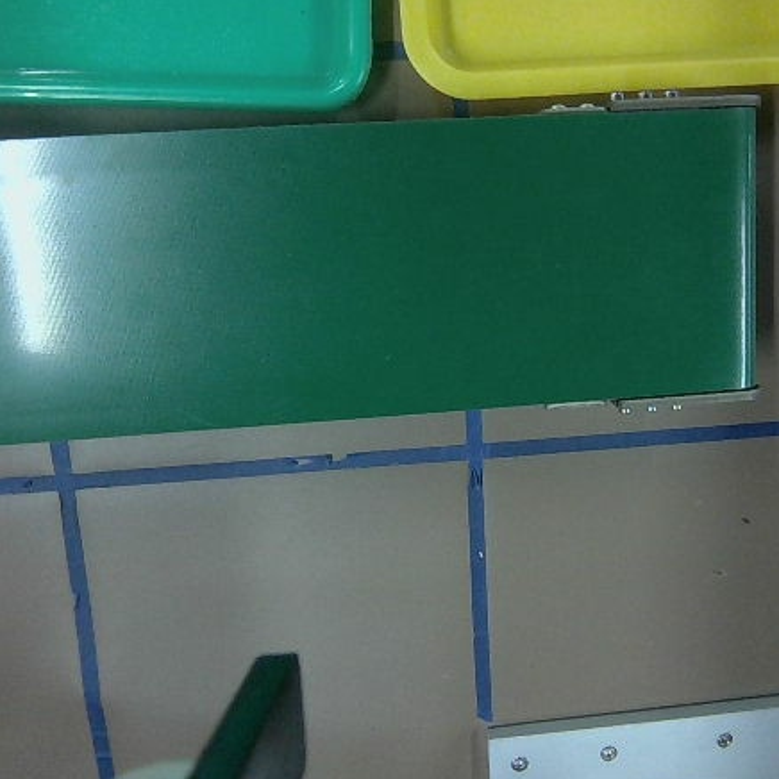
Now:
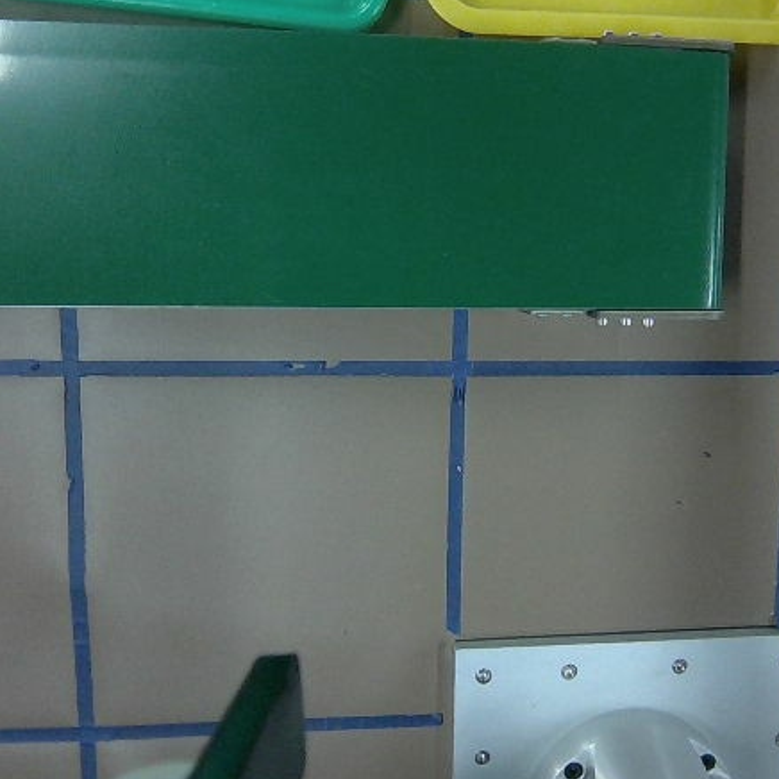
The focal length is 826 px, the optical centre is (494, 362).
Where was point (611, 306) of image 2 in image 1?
[635, 394]
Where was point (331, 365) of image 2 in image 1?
[338, 458]
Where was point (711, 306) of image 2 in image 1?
[745, 386]
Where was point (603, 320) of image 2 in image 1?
[626, 409]
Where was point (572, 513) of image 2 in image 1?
[604, 592]
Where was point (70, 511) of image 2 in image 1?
[78, 627]
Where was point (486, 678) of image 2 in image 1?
[522, 765]
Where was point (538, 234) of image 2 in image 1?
[551, 324]
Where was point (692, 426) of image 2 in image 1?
[728, 493]
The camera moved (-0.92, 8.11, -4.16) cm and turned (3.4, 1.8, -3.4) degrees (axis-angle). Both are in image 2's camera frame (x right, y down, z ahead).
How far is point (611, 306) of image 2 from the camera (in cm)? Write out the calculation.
Match in image 1: (635, 394)
Lens distortion: small
With the camera's turn undone = (635, 394) rotated by (-3.4, -1.8, 3.4) degrees = (605, 451)
Shift in y = 451 − 306 = 145 px
Pixels from centre = 451 − 362 = 89 px
Depth = (focal length × move down − pixels from centre × move ahead) ÷ shift = (826 × 8.11 − 89 × (-4.16)) ÷ 145 = (6698.86 − (-370.24)) ÷ 145 = 7069.1 ÷ 145 = 48.8 cm
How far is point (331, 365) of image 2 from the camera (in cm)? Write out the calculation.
Match in image 1: (338, 458)
Lens distortion: small
With the camera's turn undone = (338, 458) rotated by (-3.4, -1.8, 3.4) degrees = (303, 498)
Shift in y = 498 − 365 = 133 px
Pixels from centre = 498 − 362 = 136 px
Depth = (focal length × move down − pixels from centre × move ahead) ÷ shift = (826 × 8.11 − 136 × (-4.16)) ÷ 133 = (6698.86 − (-565.76)) ÷ 133 = 7264.62 ÷ 133 = 54.6 cm
